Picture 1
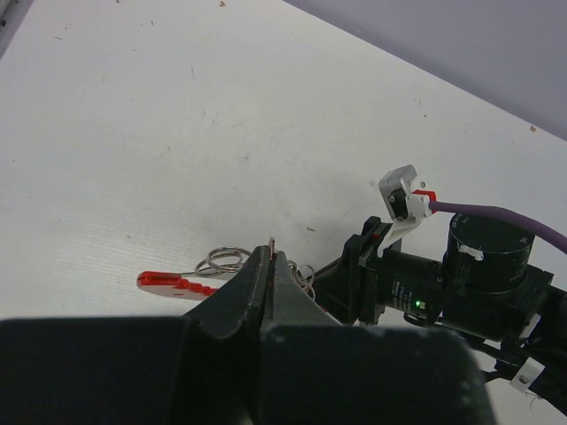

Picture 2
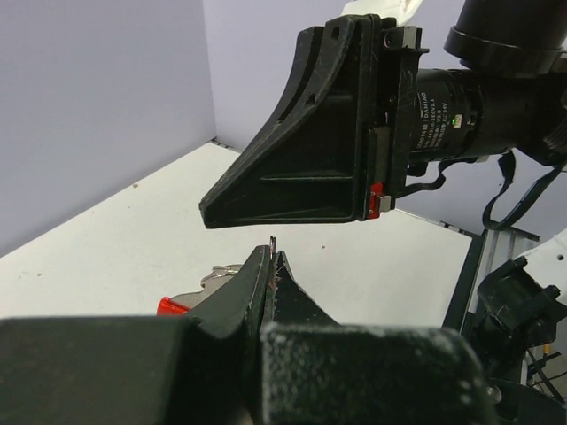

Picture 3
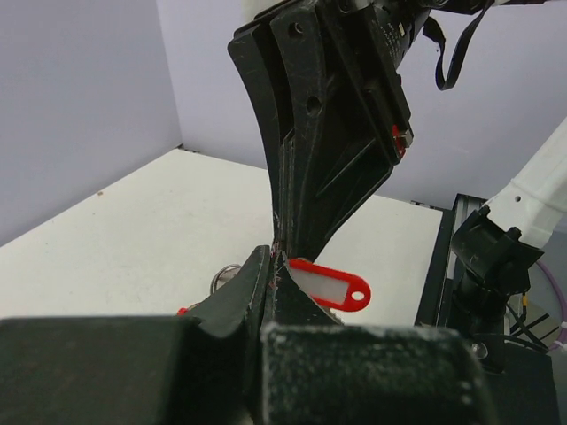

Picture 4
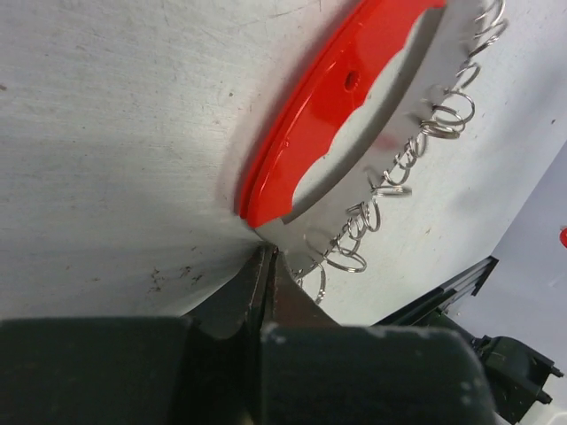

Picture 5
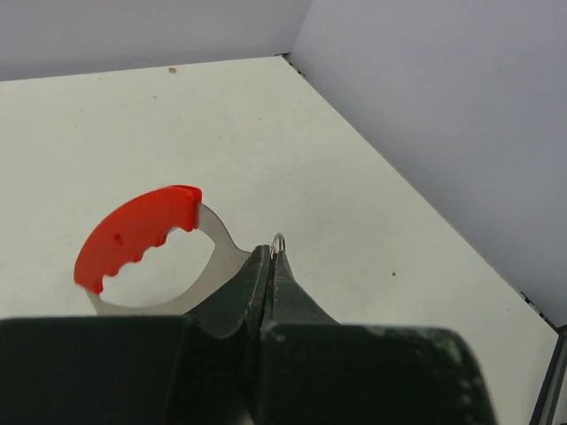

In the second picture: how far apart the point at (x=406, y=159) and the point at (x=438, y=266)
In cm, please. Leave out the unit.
51.6
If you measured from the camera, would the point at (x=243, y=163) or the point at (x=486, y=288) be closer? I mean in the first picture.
point at (x=486, y=288)
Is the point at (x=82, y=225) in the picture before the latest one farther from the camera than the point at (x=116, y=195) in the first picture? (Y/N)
N.
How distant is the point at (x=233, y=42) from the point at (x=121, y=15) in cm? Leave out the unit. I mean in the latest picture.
21.4
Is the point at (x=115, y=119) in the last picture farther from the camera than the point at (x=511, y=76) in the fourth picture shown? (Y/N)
Y.
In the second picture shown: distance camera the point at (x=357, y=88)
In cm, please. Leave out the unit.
16.7
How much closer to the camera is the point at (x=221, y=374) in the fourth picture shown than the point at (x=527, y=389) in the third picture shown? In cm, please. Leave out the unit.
35.0
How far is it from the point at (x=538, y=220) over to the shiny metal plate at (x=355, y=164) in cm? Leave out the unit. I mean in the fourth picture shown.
64.8
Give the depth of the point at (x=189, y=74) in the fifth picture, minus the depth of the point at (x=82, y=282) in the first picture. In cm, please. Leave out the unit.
21.5
